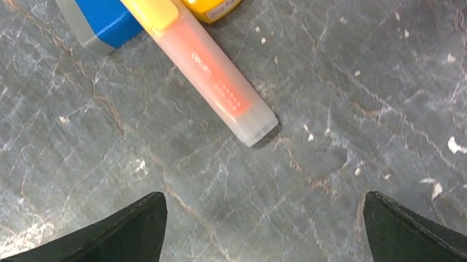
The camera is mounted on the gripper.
<question>Of left or right, which half of the picture contains the blue eraser? Format: JSON</question>
<answer>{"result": "left"}</answer>
<question>Would someone who claims the blue eraser lies right of the image centre be mistaken? Format: JSON</question>
<answer>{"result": "yes"}</answer>
